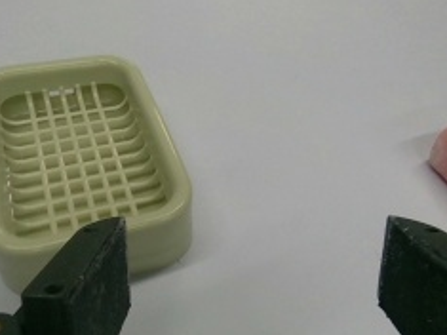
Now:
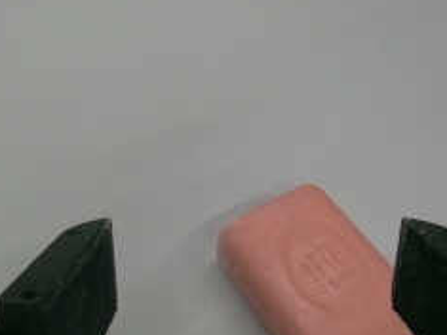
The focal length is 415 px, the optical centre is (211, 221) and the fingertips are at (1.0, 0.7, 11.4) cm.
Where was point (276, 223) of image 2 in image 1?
out of view
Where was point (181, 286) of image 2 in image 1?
[401, 173]
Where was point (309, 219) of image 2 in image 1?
out of view
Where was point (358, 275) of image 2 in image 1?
out of view
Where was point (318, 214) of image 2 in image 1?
out of view
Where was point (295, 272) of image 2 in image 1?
out of view
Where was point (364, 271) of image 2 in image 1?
out of view
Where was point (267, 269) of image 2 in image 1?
out of view
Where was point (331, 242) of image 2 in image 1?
out of view
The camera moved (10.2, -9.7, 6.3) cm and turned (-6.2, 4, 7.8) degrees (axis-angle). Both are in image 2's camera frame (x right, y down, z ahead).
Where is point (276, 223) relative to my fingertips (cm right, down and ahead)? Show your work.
In image 1: out of view, so can't triangulate
Estimated depth ≈ 17.2 cm
Right of the camera = (x - centre x) × depth / focal length = (276 - 211) × 17.2 / 415 = 2.7 cm
Down from the camera = (y - centre y) × depth / focal length = (223 - 221) × 17.2 / 415 = 0.1 cm
Offset = (right, down, depth) - fingertips = (2.7, 0.1, 17.2) - (1.0, 0.7, 11.4) = (1.7, -0.6, 5.8) cm
If I closed now, would that point be between the fingertips? no
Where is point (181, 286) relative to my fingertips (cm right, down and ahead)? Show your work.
In image 1: (401, 173)
Lens distortion: small
Without the rotation = (401, 173) rotated by (6.2, -4, -7.8) degrees = (360, 105)
Disparity in y = 105 - 286 = -181 px
Pixels from centre = 105 - 221 = -116 px
Depth = (focal length × move down - pixels from centre × move ahead) / disparity = (415 × (-9.7) - (-116) × 6.3) / (-181) = (-4025.5 - (-730.8)) / (-181) = -3294.7 / (-181) = 18.2 cm
Right of the camera = (x - centre x) × depth / focal length = (181 - 211) × 18.2 / 415 = -1.3 cm
Down from the camera = (y - centre y) × depth / focal length = (286 - 221) × 18.2 / 415 = 2.9 cm
Offset = (right, down, depth) - fingertips = (-1.3, 2.9, 18.2) - (1.0, 0.7, 11.4) = (-2.3, 2.2, 6.8) cm
If I closed now, would that point be between the fingertips? no
